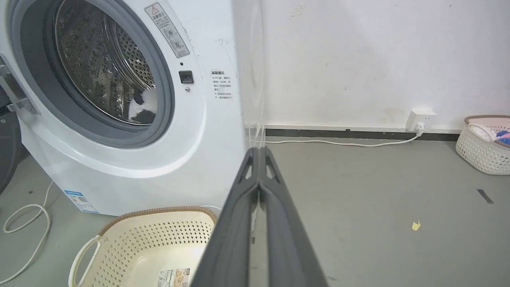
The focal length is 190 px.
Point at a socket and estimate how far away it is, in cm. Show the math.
Location: (424, 116)
Edges: (407, 120), (434, 120)
Size in the image = 434 - 407 = 27 px
Real size ≈ 11.0 cm
Depth = focal length · real size / size in the image = 190 · 11.0 / 27 = 77.4 cm
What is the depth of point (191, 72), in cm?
33.4
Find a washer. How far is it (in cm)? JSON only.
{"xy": [105, 58], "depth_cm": 54.2}
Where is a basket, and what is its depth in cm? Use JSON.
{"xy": [151, 242], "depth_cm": 55.3}
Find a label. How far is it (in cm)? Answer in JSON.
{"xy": [160, 18], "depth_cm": 29.2}
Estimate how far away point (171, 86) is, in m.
0.360
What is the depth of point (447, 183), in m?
0.706
